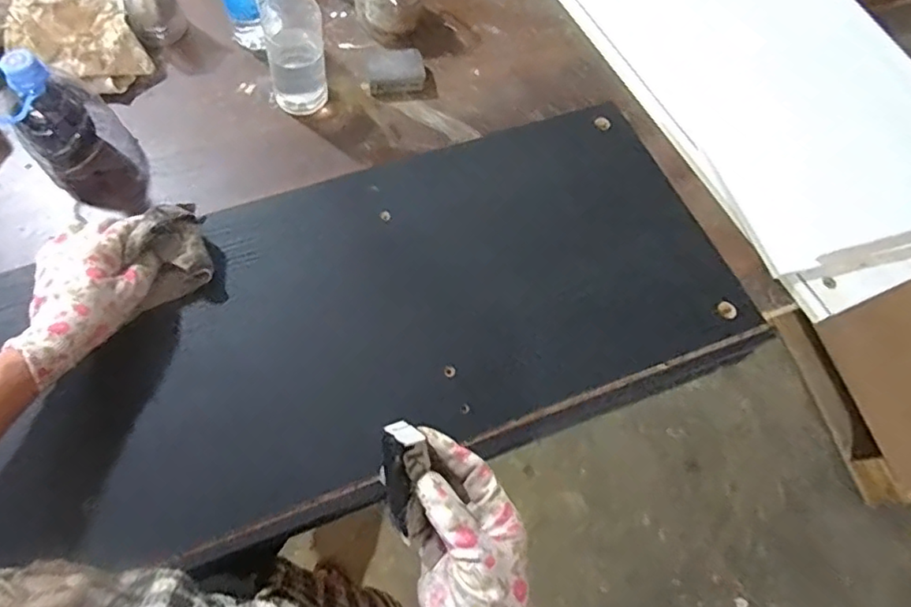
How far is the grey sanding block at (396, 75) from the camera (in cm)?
72.9
